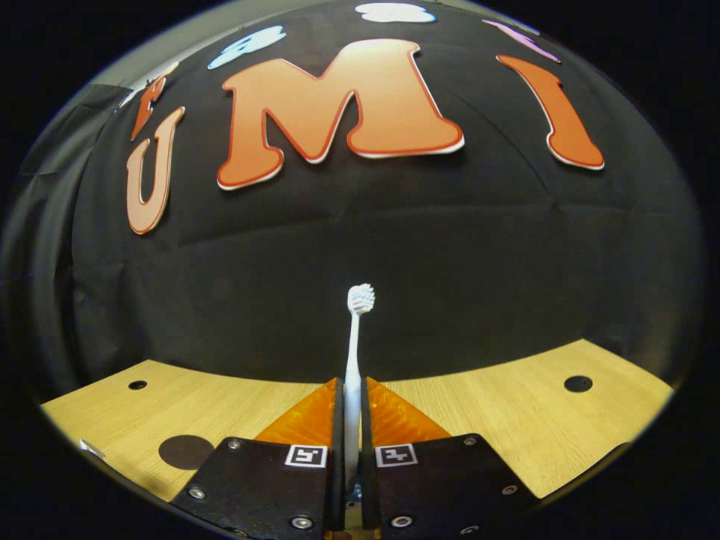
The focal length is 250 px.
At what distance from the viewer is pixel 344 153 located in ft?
0.968

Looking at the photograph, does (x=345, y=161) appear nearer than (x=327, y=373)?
Yes

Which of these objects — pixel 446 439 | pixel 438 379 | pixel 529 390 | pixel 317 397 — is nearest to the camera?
pixel 446 439

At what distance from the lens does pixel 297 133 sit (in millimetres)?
291

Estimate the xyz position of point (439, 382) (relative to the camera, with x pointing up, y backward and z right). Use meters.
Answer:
(-0.215, -0.354, 0.139)

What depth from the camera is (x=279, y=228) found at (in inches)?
13.10

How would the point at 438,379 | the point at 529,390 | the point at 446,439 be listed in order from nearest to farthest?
1. the point at 446,439
2. the point at 529,390
3. the point at 438,379

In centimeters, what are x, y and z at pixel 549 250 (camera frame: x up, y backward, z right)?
(3.8, -29.0, 29.9)

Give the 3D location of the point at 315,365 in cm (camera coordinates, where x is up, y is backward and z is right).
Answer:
(-18.8, -38.1, -7.6)

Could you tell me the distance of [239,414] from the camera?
0.287 meters

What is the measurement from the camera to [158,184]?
340 millimetres

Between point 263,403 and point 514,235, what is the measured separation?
0.500 meters

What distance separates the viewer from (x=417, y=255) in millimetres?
320

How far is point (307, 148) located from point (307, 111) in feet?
0.247

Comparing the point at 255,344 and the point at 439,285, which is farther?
the point at 255,344

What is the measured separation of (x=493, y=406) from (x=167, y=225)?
67.5 cm

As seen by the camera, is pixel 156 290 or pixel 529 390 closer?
pixel 529 390

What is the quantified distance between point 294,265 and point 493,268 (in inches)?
11.46

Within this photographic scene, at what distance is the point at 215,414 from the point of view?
0.276 m

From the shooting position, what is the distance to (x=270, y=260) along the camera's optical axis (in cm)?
34.6

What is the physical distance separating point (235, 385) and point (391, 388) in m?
0.302

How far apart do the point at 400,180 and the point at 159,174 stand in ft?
1.603

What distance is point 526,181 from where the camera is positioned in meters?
0.270
